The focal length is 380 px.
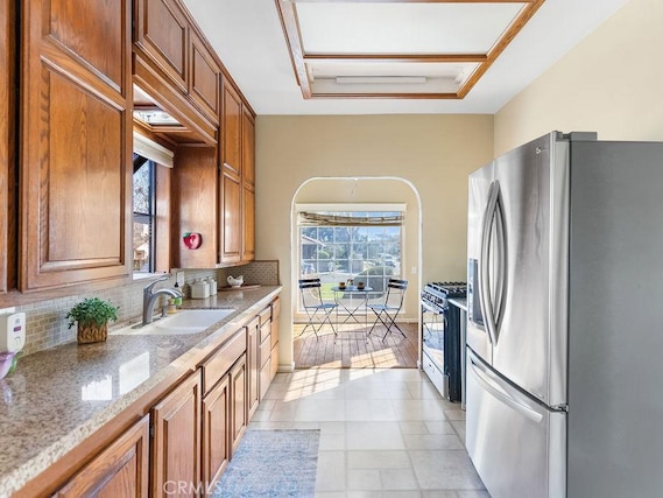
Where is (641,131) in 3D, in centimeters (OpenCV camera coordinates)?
(168, -64, 200)

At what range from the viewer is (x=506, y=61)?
278 cm

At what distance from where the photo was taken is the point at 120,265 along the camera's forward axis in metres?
1.55

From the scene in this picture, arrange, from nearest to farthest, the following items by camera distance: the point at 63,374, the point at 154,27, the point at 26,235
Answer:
the point at 26,235 → the point at 63,374 → the point at 154,27

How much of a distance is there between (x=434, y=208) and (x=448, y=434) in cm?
218

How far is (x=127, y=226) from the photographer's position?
1590mm

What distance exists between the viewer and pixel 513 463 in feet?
5.53

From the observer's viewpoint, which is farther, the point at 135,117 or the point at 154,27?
the point at 135,117

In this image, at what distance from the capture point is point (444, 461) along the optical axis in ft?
7.89

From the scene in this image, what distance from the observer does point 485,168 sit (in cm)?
198

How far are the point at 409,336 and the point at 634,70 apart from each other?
14.1ft

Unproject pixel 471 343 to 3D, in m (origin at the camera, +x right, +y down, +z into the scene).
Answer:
(0.82, 0.55, 2.19)

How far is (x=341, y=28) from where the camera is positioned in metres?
2.52

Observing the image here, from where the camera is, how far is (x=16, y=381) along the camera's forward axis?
4.08 feet

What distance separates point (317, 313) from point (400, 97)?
14.8 feet

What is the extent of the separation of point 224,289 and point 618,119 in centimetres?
330

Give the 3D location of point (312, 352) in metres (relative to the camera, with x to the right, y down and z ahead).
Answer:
(-0.23, 1.30, 4.79)

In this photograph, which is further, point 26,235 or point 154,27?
point 154,27

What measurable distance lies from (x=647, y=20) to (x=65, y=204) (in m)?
2.80

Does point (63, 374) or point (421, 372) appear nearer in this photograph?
point (63, 374)

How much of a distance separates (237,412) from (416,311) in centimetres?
471

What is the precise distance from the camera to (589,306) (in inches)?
55.5

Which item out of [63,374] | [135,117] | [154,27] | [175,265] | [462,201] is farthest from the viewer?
[462,201]
